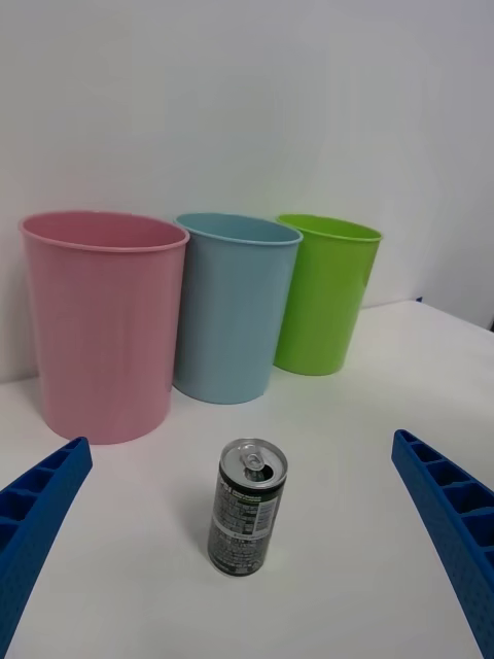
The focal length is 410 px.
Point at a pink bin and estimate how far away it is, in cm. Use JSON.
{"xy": [105, 310], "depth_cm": 37.8}
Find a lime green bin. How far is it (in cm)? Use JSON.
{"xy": [331, 271], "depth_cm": 56.8}
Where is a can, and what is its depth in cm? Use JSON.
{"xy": [249, 488], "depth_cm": 28.7}
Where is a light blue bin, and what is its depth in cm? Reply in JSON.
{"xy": [236, 286], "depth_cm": 46.9}
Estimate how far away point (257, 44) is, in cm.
52.6
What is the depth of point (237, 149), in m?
0.572
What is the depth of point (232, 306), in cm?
48.1
